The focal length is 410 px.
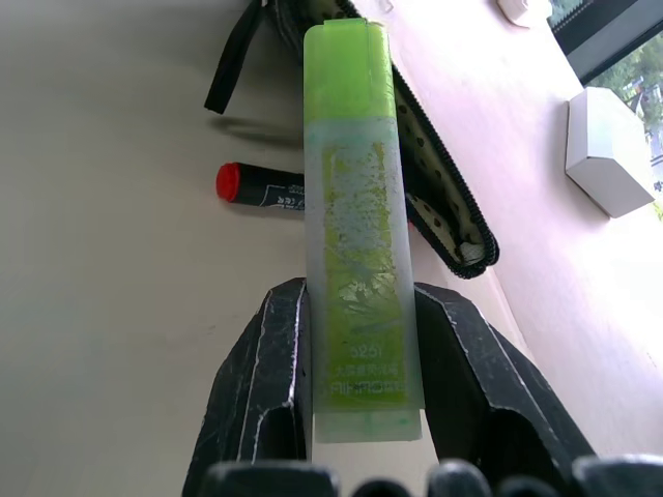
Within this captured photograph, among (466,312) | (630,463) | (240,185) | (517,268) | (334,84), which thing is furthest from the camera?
(517,268)

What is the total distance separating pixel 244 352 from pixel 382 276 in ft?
0.11

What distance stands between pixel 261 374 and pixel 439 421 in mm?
35

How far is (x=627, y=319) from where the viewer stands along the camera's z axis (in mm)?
369

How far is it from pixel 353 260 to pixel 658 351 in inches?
16.95

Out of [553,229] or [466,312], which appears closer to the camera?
[466,312]

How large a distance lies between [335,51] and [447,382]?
84mm

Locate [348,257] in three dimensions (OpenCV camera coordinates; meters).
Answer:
(0.005, 0.002, 0.089)

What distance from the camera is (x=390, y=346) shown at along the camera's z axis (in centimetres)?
8.3

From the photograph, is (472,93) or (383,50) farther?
(472,93)

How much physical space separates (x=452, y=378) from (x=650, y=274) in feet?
1.64

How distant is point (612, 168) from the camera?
395mm

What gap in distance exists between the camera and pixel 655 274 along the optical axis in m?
0.45

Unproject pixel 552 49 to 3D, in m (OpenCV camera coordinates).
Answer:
(0.342, -0.303, 0.607)

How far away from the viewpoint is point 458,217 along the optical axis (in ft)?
0.58

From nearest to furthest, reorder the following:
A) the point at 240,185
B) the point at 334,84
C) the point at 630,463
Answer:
the point at 630,463, the point at 334,84, the point at 240,185

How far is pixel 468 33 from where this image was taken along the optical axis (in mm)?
446

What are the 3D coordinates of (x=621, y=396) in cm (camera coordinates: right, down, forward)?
(22.6, 11.3, 30.9)

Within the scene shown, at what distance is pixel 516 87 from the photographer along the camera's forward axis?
0.45m

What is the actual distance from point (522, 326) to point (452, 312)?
9.05 inches

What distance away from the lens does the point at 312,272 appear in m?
0.09

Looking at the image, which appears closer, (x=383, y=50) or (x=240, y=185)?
(x=383, y=50)

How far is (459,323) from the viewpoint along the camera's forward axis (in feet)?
0.24
